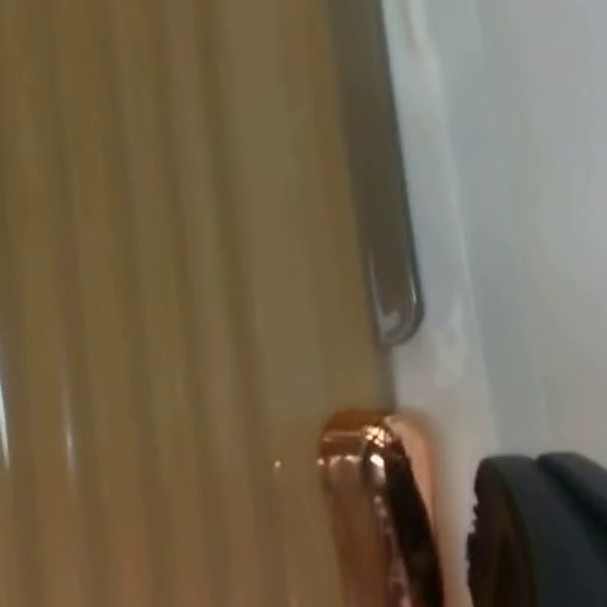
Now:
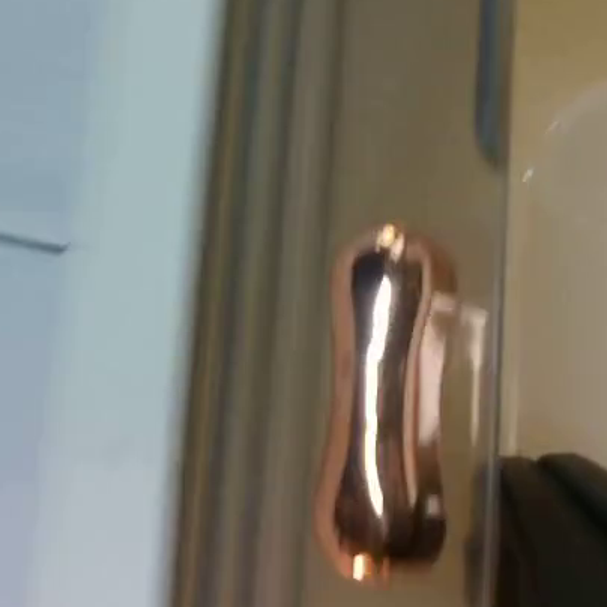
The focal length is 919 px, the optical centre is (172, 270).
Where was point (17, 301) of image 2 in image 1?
out of view
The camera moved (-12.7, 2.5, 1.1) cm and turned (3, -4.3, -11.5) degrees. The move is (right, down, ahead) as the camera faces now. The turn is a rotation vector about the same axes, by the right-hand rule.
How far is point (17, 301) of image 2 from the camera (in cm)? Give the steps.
In image 1: out of view, so can't triangulate
Estimated depth ~ 40.7 cm
